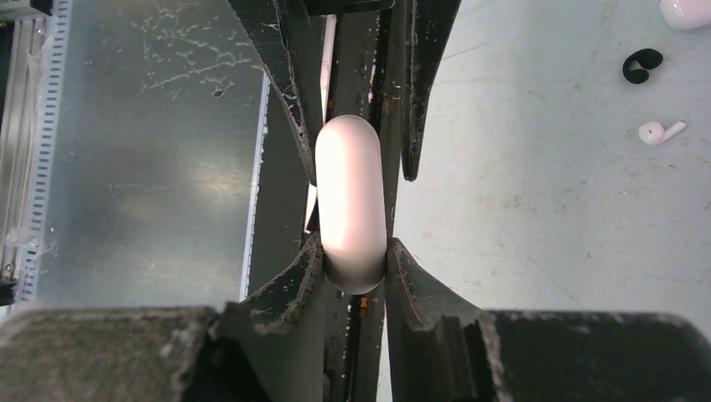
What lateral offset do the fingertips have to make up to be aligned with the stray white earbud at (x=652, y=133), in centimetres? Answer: right: 23.0 cm
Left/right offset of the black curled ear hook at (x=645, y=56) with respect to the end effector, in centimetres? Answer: right: 22.9 cm
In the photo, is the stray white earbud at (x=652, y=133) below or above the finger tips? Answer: above
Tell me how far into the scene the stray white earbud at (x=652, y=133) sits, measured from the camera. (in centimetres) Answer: approximately 27.8 cm
